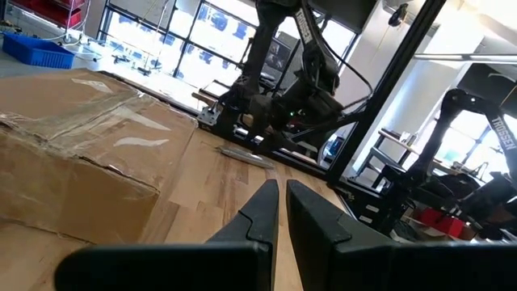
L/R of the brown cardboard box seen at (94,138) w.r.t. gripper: left
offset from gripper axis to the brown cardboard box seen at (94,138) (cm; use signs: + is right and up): -19.0, -3.1
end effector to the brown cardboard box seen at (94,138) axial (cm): 16.9
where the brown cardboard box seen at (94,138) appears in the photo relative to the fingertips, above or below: above
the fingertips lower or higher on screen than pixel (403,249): higher
